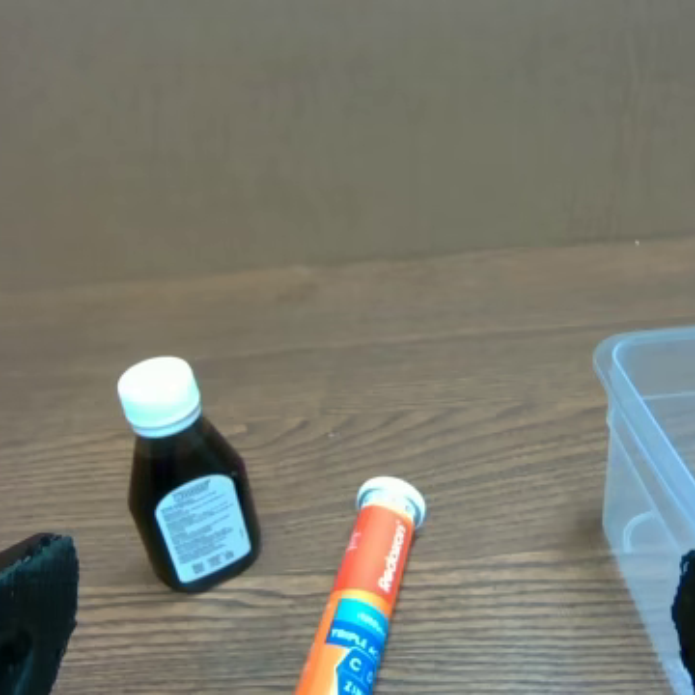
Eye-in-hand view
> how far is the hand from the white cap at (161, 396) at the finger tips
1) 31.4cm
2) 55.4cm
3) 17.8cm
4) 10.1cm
3
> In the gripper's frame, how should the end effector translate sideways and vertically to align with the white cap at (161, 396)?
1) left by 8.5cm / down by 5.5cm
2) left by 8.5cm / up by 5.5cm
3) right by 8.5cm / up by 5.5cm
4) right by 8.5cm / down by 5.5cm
1
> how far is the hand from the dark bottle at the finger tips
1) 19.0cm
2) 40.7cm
1
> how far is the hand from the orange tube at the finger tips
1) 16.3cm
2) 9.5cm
1
